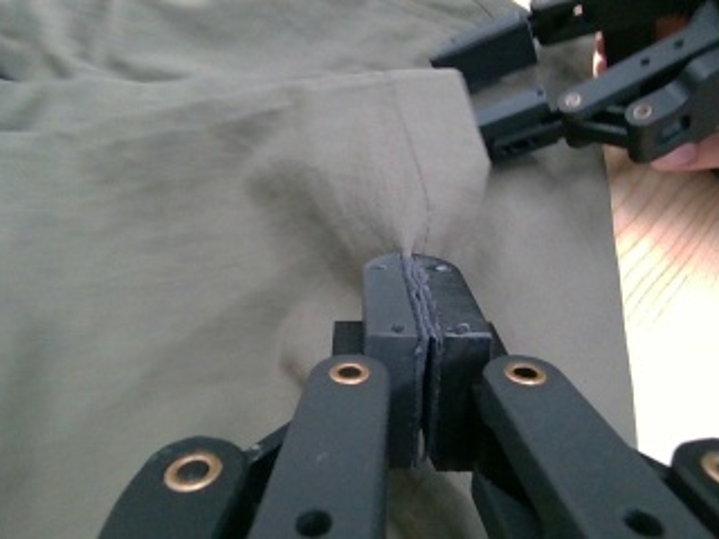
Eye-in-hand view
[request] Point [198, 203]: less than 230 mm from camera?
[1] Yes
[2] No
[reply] 1
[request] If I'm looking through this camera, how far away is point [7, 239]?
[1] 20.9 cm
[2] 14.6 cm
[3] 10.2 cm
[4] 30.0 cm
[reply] 2
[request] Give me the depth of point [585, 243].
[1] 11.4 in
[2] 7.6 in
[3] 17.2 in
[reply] 2
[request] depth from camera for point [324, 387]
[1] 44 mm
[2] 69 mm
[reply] 2
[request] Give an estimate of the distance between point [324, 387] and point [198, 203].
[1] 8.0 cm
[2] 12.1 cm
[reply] 2
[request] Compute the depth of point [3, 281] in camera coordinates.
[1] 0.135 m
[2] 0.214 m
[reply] 1
